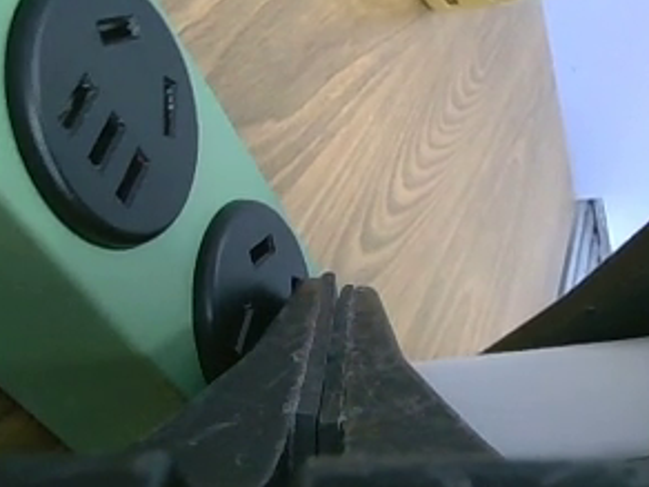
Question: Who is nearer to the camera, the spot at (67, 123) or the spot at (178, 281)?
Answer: the spot at (67, 123)

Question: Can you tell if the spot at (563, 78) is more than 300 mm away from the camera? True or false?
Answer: true

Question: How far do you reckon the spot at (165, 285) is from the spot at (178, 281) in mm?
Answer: approximately 3 mm

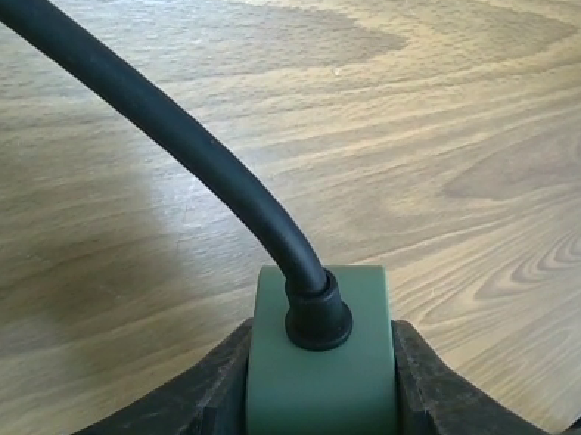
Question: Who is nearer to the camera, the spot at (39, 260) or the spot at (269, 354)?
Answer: the spot at (269, 354)

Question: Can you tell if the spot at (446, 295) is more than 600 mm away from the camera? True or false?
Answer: false

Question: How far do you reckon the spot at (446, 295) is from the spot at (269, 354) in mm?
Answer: approximately 191 mm

